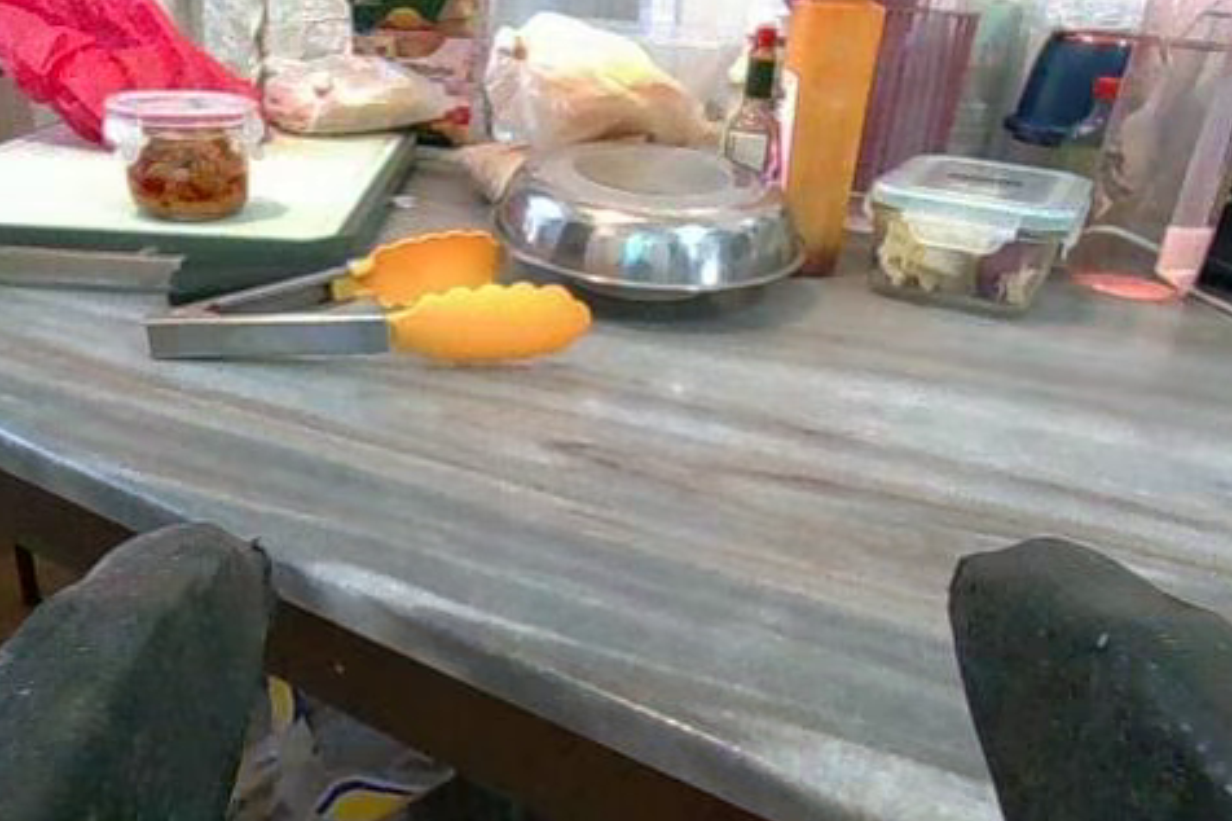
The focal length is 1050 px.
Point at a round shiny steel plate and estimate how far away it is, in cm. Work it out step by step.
Location: (630, 221)
Edges: (495, 221), (790, 221)
Apparent size = 790 − 495 = 295 px
True size ≈ 15.2 cm
Depth = focal length × true size ÷ apparent size = 1050 × 15.2 ÷ 295 = 54.1 cm
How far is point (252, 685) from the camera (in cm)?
9.5
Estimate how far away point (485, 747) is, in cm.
32.1
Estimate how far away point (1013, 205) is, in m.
0.55
